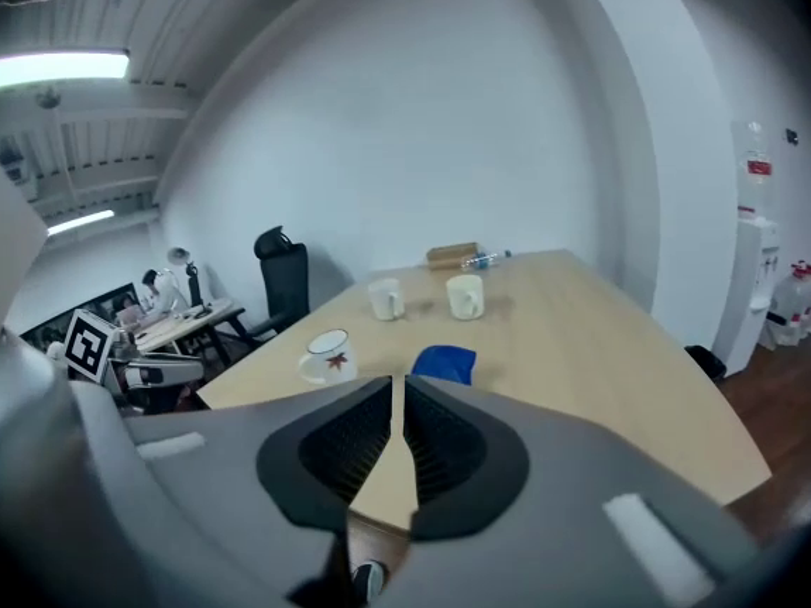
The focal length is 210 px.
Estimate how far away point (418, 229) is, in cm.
106.1
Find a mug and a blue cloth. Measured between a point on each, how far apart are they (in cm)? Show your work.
Mug: pixel (330, 363), depth ~ 33.5 cm
Blue cloth: pixel (450, 363), depth ~ 29.1 cm
Offset across the image ~ 19.2 cm
Depth offset = 33.5 - 29.1 = 4.4 cm
Straight-line distance = sqrt(offset across the image**2 + depth offset**2) = sqrt(19.2**2 + 4.4**2) = 19.7 cm
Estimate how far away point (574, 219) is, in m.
0.775
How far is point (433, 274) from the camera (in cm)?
92.3
